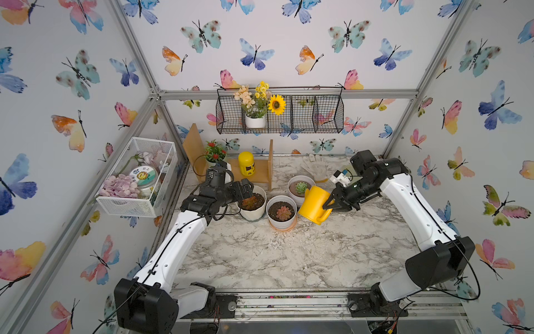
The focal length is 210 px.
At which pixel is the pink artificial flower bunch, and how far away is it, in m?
(116, 185), 0.595 m
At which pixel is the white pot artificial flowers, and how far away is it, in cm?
(256, 104), 87.7 cm
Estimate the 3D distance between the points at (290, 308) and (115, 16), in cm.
118.3
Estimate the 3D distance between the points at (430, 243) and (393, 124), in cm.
83.3
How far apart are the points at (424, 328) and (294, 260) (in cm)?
48.6
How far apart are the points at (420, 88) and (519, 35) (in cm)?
35.5
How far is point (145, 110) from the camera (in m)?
0.867
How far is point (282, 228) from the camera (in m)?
0.929
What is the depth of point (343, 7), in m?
0.736
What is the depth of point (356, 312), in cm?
73.6
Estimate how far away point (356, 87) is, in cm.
95.1
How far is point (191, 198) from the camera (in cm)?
55.2
